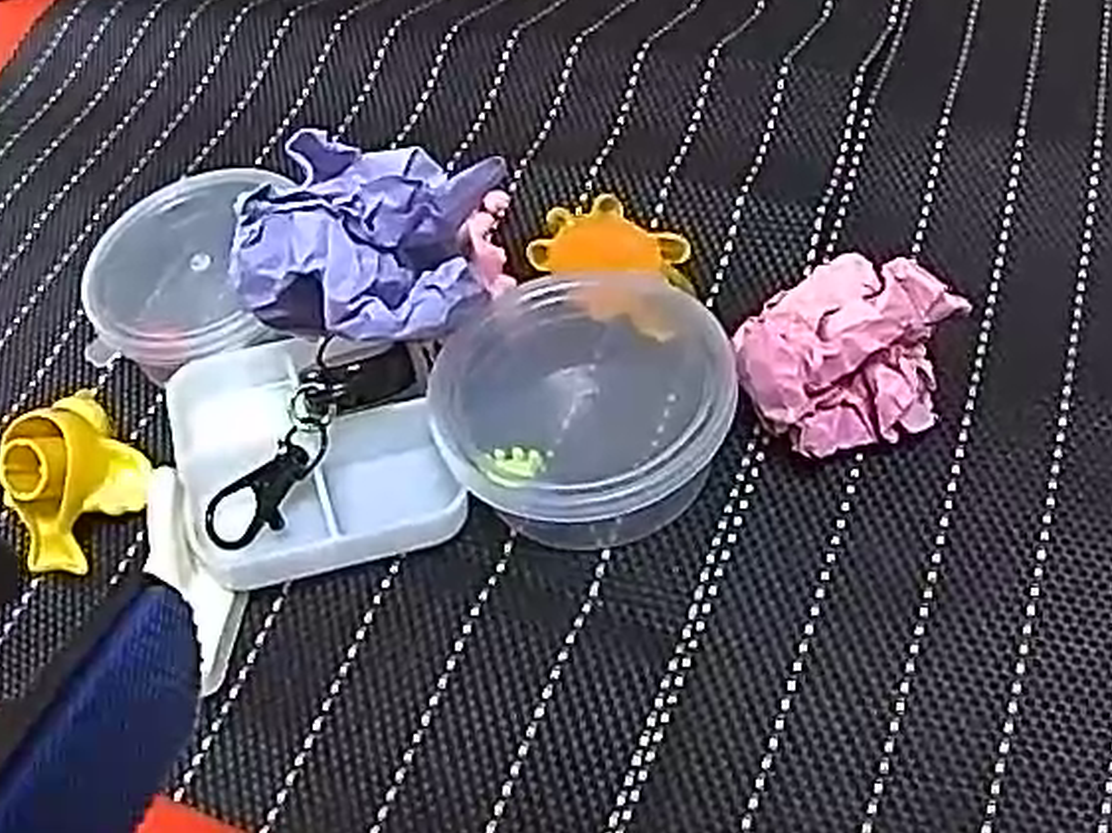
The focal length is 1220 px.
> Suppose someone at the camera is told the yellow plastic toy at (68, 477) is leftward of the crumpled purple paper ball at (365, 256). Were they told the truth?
yes
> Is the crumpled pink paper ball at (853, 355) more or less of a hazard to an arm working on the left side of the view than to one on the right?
less
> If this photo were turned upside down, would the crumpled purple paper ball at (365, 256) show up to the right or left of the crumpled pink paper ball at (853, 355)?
right
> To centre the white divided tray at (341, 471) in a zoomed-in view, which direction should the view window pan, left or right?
left
